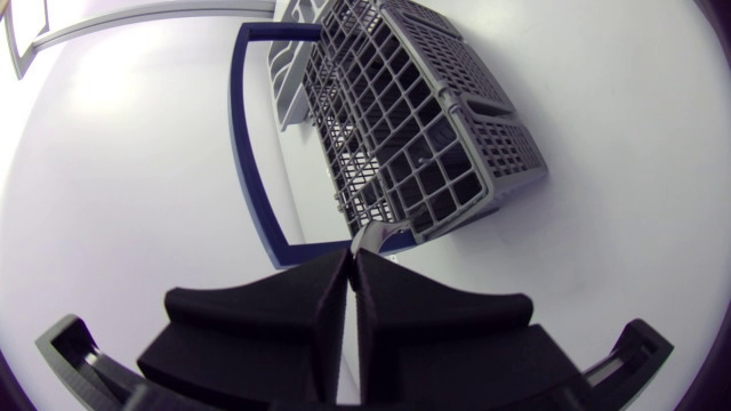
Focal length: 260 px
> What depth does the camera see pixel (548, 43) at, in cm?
14.9
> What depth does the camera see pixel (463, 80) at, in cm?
16.0
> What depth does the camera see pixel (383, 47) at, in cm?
16.0
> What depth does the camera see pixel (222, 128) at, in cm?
76.9
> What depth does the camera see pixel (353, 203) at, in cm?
22.1
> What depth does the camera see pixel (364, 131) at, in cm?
19.1
